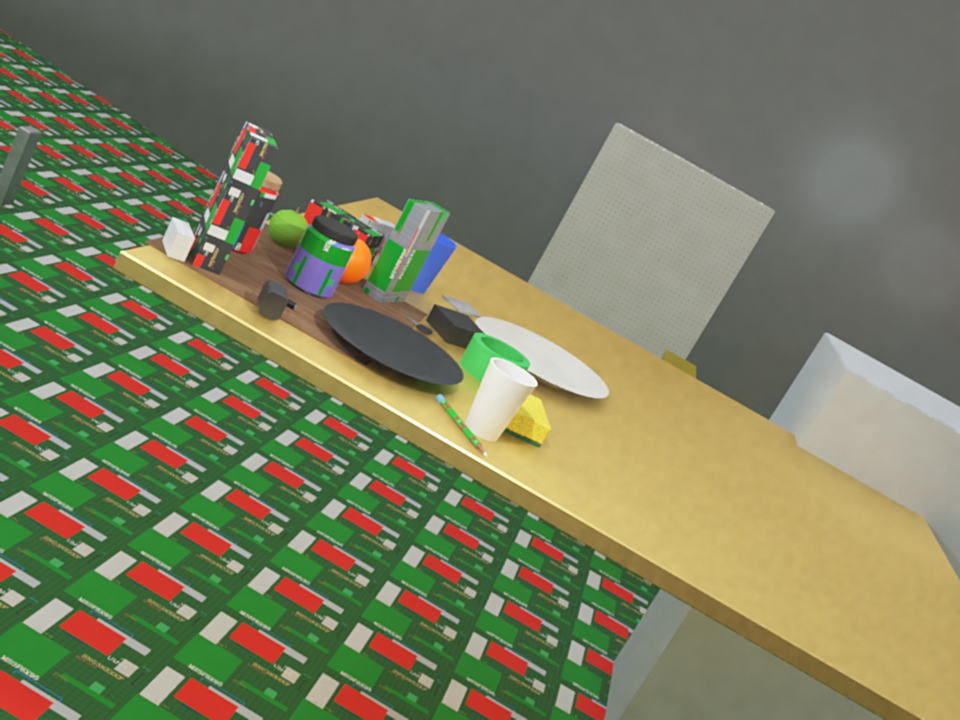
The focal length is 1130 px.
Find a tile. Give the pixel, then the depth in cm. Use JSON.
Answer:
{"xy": [462, 306], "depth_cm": 206.5}

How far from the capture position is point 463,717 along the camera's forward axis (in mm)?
2514

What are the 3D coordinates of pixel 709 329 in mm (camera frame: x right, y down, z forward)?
(967, -128, 4756)

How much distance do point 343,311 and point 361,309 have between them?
4.7 cm

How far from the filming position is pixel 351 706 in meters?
2.349

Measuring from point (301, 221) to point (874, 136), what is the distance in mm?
3272

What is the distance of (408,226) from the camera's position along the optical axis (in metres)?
1.794

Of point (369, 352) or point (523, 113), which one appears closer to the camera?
point (369, 352)

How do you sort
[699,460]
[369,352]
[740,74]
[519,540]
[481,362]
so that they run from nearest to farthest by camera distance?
[369,352] → [481,362] → [699,460] → [519,540] → [740,74]

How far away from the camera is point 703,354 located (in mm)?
4773

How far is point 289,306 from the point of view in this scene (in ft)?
5.171

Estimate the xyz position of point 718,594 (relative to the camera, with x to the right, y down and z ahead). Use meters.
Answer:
(0.299, 0.294, 1.414)

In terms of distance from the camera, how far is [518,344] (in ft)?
6.627

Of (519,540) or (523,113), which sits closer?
(519,540)

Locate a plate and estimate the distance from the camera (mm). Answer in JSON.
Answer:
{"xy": [546, 359], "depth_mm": 2023}

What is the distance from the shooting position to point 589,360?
7.208 feet

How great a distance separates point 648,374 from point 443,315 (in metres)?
0.658

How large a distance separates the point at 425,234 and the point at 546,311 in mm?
631

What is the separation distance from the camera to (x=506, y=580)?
3.236 metres
